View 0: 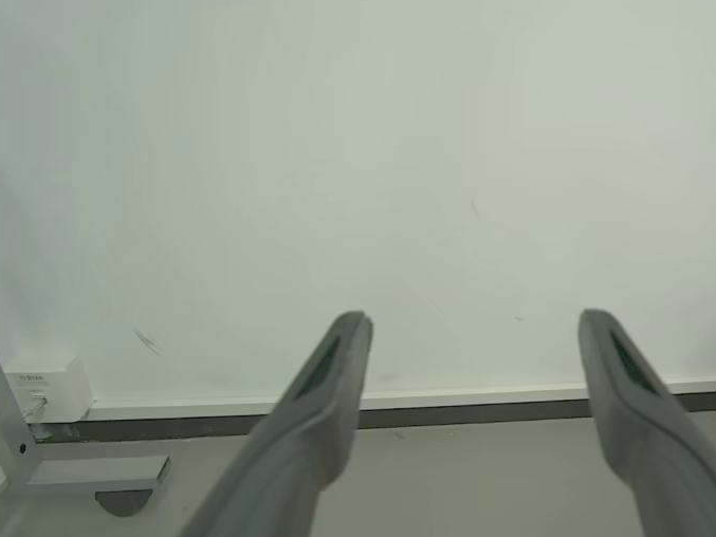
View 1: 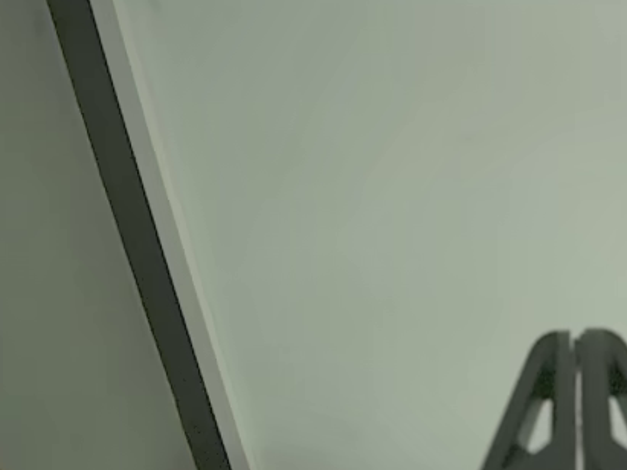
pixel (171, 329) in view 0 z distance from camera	79.8 cm.
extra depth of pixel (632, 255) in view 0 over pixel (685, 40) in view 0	11.9 cm.
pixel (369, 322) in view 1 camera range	82.1 cm.
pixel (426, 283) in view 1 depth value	78.0 cm.
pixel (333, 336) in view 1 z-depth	84.5 cm.
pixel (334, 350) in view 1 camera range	85.1 cm.
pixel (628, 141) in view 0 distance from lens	62.8 cm.
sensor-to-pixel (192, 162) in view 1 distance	81.2 cm.
